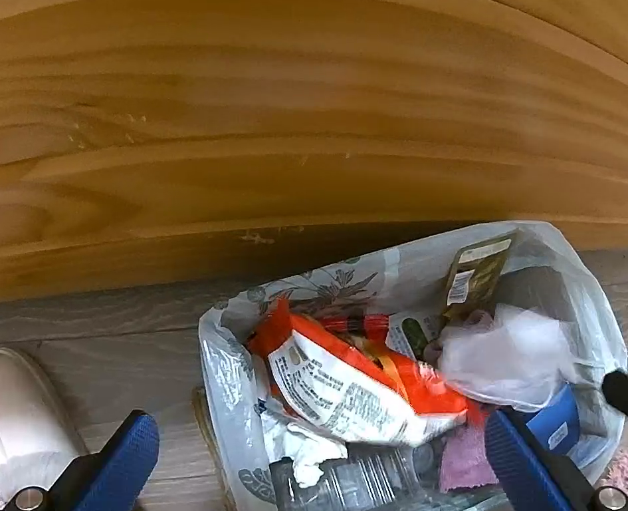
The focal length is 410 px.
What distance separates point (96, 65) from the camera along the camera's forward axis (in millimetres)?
94

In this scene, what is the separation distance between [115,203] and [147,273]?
113mm

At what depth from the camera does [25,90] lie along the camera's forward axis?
92 millimetres

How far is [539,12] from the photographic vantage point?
0.306 feet

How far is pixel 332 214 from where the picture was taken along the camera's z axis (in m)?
0.230

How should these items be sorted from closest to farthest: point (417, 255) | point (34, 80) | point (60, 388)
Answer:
1. point (34, 80)
2. point (417, 255)
3. point (60, 388)

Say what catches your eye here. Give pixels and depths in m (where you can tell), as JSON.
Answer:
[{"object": "crumpled white plastic wad", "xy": [504, 364]}, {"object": "orange snack packet", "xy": [359, 384], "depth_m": 0.214}, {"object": "clear bottle", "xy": [359, 490]}]

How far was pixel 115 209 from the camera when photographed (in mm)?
177

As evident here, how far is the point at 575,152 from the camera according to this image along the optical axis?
0.181 metres

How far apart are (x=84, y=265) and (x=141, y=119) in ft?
0.510

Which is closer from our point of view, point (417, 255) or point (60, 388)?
point (417, 255)

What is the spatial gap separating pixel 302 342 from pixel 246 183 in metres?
0.083

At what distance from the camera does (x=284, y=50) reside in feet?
0.351

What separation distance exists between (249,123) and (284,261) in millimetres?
167

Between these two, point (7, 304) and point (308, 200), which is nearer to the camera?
point (308, 200)

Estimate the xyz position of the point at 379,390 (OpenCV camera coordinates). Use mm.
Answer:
(36, 74, 215)

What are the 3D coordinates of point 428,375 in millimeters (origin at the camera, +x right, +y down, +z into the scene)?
(68, 70, 227)

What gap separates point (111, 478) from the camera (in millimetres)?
74
